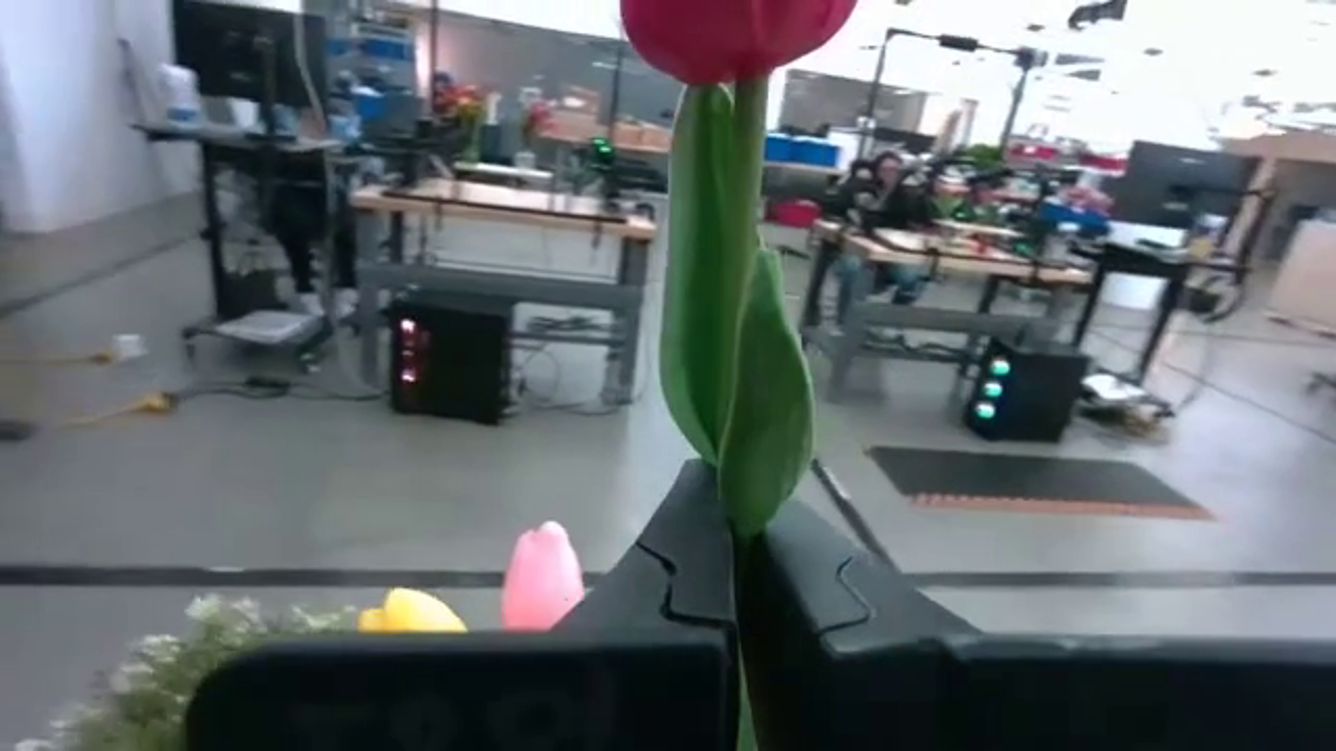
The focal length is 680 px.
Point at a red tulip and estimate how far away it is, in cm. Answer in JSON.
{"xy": [712, 40], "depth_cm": 8.6}
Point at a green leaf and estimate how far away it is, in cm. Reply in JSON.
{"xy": [767, 441], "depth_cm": 9.1}
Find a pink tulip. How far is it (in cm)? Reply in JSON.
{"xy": [545, 580], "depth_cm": 26.7}
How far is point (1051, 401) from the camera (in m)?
3.343
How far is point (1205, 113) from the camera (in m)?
4.533
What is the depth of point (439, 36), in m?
5.036
